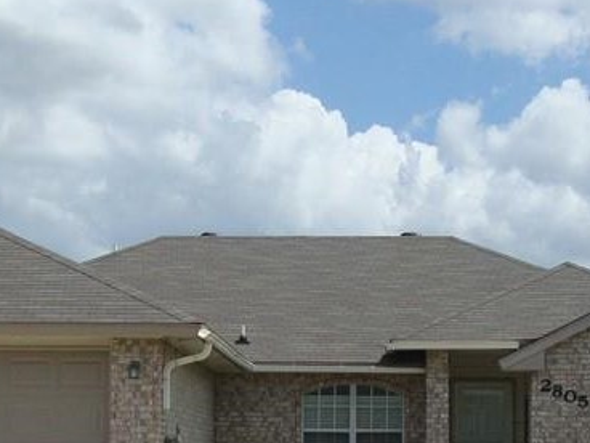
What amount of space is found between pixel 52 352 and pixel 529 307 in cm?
831

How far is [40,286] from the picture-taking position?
19841 millimetres

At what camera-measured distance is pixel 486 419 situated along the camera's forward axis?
26.1 m

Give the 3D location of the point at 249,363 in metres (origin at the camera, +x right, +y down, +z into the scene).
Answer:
(-0.69, 2.15, 23.98)

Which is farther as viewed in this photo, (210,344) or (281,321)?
(281,321)

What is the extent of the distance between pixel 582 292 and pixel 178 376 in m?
7.67

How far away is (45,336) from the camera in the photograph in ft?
62.9

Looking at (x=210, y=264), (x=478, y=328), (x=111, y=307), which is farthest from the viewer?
(x=210, y=264)

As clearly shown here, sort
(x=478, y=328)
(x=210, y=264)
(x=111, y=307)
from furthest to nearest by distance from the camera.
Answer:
1. (x=210, y=264)
2. (x=478, y=328)
3. (x=111, y=307)

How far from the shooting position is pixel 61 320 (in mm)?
18980

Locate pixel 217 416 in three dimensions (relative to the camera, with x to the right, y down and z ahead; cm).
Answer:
(-126, 315, 2561)

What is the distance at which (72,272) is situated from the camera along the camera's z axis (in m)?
20.2

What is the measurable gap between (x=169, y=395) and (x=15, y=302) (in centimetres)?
226

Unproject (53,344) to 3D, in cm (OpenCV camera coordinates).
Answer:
(-302, 153, 1975)

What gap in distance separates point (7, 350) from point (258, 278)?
9609mm

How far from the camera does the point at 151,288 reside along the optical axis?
28270 mm

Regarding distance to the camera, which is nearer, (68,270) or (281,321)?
(68,270)

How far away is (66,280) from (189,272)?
940 centimetres

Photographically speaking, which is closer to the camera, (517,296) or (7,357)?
(7,357)

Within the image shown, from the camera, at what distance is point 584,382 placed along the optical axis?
23.2 m

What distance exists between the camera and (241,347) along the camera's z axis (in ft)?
83.1

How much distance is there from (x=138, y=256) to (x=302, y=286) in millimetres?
3428

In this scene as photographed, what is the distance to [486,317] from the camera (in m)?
24.3
